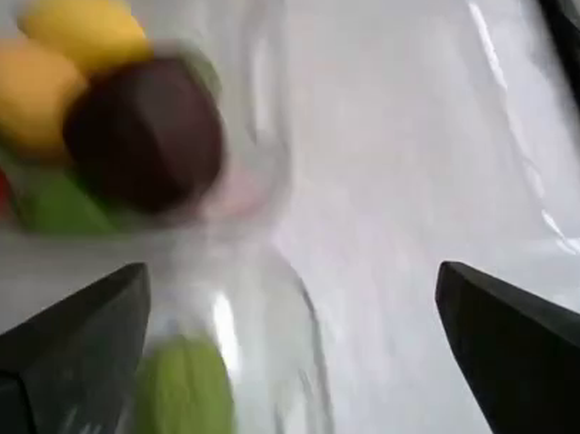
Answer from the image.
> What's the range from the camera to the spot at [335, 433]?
approx. 26.2 centimetres
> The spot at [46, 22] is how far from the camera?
approx. 21.7 centimetres
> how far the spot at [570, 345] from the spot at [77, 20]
approx. 23.8 centimetres
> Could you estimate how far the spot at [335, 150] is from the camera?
approx. 32.2 centimetres
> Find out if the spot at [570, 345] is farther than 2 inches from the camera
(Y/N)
Y
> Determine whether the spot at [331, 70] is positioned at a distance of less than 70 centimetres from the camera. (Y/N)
Y
